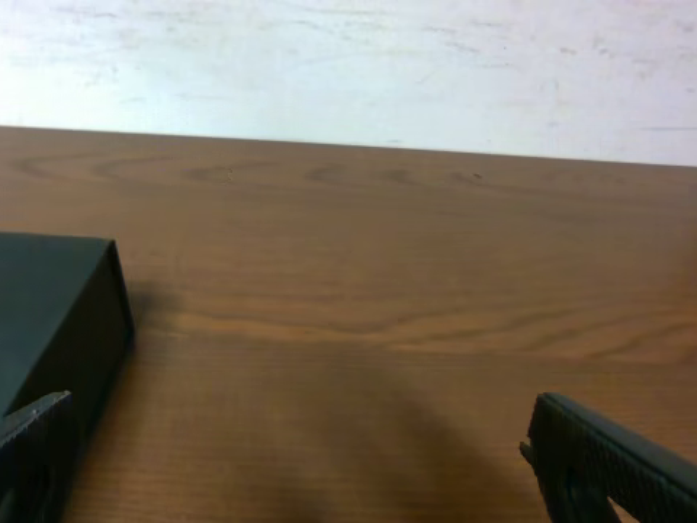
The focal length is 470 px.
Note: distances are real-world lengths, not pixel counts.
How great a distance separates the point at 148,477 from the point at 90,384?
0.06 meters

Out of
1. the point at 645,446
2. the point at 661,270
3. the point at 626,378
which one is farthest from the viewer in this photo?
the point at 661,270

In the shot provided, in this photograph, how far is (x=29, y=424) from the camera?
0.07 metres

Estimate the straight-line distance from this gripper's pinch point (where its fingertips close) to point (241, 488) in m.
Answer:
0.18

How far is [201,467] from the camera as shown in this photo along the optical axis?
24.8cm

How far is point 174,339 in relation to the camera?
0.32m

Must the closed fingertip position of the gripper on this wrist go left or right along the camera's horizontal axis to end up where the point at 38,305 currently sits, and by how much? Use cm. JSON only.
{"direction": "left", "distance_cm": 14.4}

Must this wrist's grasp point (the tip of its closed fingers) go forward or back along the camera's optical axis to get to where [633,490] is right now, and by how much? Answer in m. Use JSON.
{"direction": "back", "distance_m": 0.023}

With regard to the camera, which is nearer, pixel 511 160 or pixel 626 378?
pixel 626 378

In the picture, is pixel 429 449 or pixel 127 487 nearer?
pixel 127 487

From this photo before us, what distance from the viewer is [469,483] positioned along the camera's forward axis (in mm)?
263

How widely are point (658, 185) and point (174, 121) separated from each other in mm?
599

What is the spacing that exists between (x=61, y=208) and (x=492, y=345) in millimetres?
404

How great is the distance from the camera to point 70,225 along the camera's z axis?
0.41m

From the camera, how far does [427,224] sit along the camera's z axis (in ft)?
1.56

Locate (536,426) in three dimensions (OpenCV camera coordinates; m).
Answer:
(0.037, 0.033, 0.098)

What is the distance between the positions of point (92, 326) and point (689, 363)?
1.311 ft

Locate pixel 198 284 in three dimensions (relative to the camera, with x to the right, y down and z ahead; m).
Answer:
(-0.120, 0.018, 0.366)

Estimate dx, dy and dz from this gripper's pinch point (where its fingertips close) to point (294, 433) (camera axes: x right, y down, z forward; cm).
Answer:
(-2.2, 6.5, 17.8)

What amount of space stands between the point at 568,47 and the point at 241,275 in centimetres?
45.8

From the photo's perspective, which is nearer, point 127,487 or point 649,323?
point 127,487

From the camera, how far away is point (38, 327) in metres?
0.21

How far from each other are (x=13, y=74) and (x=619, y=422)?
684 millimetres

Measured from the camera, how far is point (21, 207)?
1.390ft

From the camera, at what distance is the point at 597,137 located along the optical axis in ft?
2.07

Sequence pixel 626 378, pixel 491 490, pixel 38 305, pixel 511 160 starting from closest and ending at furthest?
pixel 38 305 → pixel 491 490 → pixel 626 378 → pixel 511 160

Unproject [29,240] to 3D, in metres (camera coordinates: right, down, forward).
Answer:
(-0.187, -0.012, 0.257)
